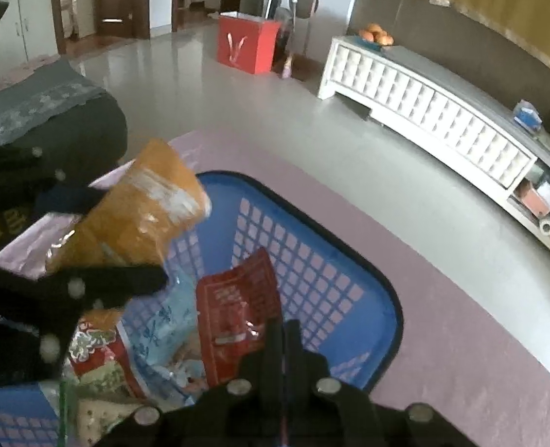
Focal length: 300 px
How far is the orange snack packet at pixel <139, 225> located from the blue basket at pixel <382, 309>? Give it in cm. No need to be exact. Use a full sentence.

A string stretched from the orange snack packet at pixel <139, 225> to the blue basket at pixel <382, 309> would measure 15 cm.

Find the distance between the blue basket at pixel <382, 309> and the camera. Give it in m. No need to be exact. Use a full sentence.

Along the camera's viewing axis, the blue basket at pixel <382, 309> is 0.18 m out.

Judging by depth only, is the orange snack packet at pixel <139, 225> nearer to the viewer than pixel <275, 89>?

Yes

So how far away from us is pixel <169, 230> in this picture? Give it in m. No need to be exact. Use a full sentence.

The depth of pixel <169, 230> is 0.14 m.

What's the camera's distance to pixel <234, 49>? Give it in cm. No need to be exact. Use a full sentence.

Looking through the camera, pixel <234, 49> is about 167 cm away.

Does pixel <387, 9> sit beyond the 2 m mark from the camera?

No

